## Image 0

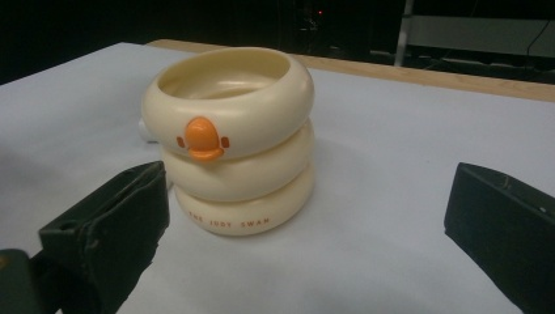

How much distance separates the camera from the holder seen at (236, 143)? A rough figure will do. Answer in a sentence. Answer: The camera is 14 cm from the holder seen at (236, 143).
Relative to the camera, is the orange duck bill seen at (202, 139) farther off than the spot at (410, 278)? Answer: No.
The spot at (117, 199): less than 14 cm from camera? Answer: Yes.
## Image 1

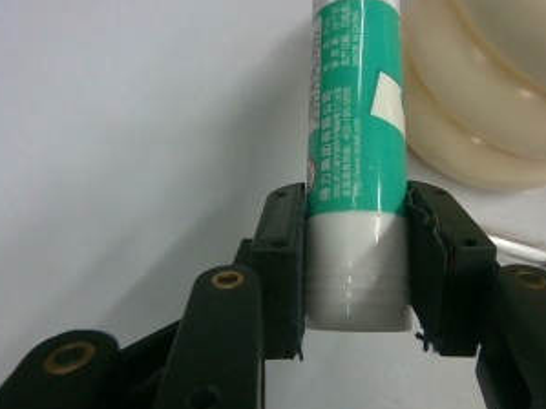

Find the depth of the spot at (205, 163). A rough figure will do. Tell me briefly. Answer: Approximately 17 cm.
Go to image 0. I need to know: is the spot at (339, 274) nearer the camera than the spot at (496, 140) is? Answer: Yes.
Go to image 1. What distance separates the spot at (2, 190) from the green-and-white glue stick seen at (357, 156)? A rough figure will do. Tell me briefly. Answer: Just about 15 cm.
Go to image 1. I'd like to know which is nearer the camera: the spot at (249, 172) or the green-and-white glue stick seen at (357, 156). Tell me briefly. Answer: Closer: the green-and-white glue stick seen at (357, 156)
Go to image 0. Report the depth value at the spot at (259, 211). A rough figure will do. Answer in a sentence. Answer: I'd estimate 17 cm.
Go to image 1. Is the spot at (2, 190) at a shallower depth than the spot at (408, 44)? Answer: No.
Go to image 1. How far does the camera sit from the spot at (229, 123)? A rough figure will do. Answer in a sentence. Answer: That's 18 cm.
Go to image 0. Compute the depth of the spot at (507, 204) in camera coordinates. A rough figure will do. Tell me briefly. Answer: 7 cm.
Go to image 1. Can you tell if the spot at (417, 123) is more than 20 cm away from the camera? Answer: No.
